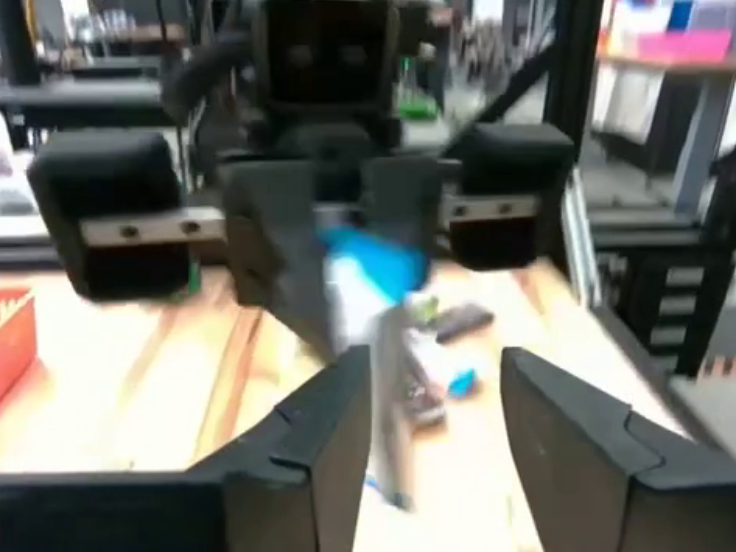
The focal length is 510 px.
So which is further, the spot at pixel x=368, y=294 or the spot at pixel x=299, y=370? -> The spot at pixel x=299, y=370
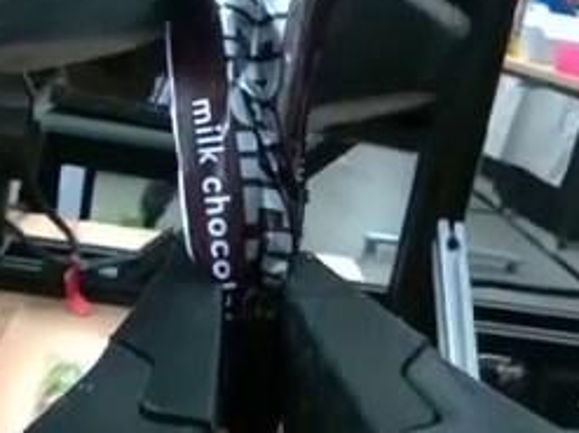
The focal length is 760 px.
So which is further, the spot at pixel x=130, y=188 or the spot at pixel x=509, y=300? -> The spot at pixel x=130, y=188
